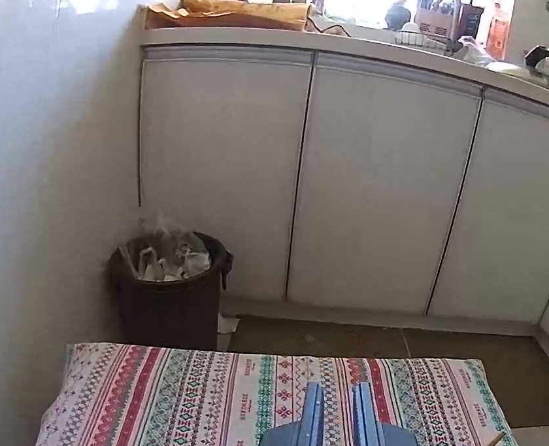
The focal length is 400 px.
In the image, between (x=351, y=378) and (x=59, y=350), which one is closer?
(x=351, y=378)

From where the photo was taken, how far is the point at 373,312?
108.1cm

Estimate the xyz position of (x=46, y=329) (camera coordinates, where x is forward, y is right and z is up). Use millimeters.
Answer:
(580, -388, -155)

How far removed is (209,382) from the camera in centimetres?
47.9

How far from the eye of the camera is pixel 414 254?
1.000 m

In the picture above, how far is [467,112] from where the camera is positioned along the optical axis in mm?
852

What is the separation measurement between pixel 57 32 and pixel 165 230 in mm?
555

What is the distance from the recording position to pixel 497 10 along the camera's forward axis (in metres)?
1.236

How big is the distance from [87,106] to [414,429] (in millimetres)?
744

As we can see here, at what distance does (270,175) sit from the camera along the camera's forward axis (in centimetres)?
95.3

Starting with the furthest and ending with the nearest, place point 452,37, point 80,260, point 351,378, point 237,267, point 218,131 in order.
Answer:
point 452,37 > point 237,267 > point 218,131 > point 80,260 > point 351,378

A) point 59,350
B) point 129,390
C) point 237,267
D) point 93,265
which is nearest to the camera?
point 129,390

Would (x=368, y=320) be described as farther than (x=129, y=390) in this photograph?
Yes

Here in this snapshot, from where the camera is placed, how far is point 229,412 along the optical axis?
438mm

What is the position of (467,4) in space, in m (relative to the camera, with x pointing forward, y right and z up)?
(1.219, 0.657, 0.854)

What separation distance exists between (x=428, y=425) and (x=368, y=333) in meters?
0.671

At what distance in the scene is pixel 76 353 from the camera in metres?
0.522

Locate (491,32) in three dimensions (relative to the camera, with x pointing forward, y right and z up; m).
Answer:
(1.256, 0.770, 0.771)

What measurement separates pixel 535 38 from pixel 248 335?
1.483 meters

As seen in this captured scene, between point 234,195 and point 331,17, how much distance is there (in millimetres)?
829

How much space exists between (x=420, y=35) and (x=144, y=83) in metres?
0.874

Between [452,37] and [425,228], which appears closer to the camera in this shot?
[425,228]

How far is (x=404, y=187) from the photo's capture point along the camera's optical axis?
36.83 inches
